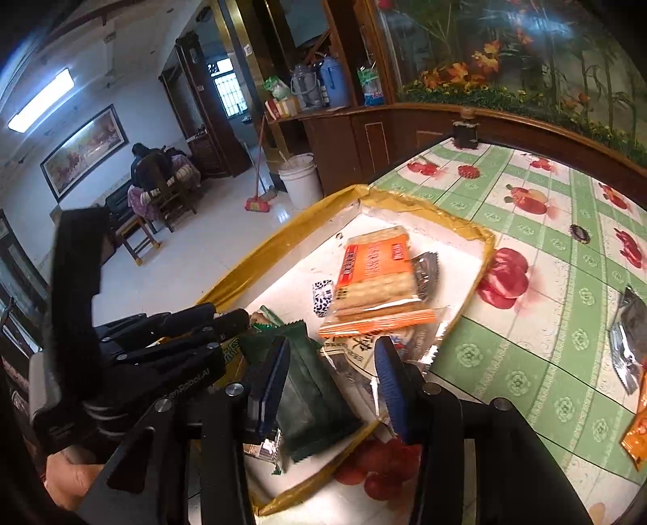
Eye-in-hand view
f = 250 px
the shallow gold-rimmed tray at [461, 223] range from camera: 22.0 centimetres
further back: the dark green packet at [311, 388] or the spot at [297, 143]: the spot at [297, 143]
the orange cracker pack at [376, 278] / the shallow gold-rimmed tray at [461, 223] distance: 12.8 centimetres
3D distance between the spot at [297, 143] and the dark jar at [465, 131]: 175.7 centimetres
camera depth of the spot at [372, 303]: 15.1 centimetres
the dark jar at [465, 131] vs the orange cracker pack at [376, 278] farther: the dark jar
